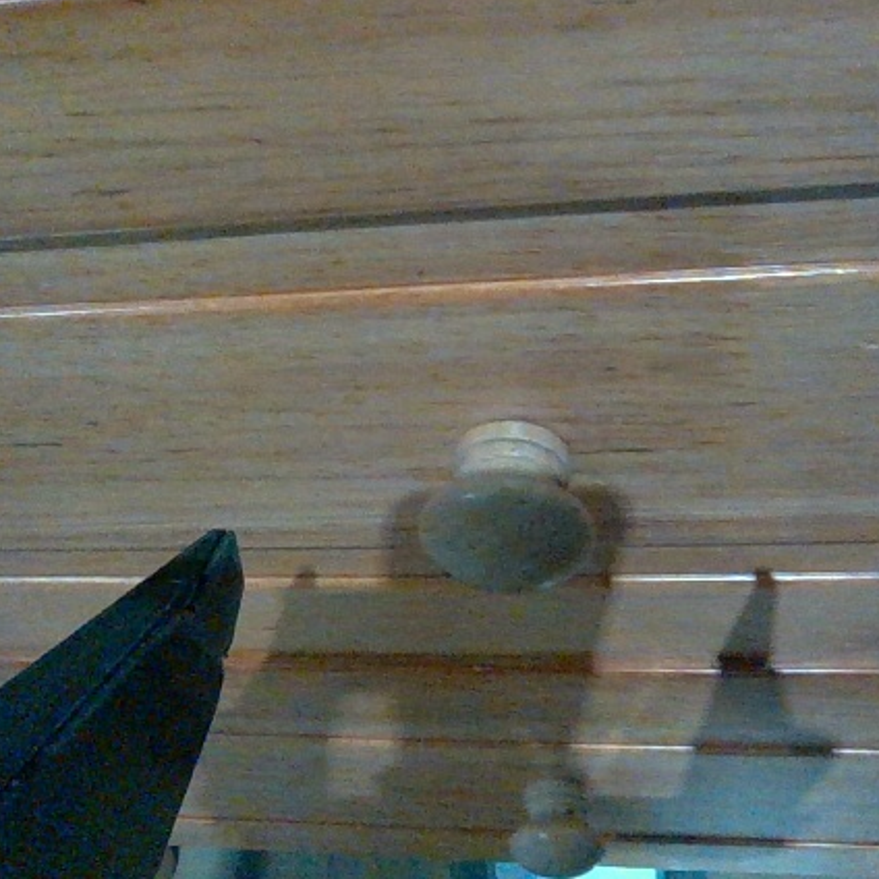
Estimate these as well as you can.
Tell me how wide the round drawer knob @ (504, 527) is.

0.021 meters.

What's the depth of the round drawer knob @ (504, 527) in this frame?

0.112 meters.

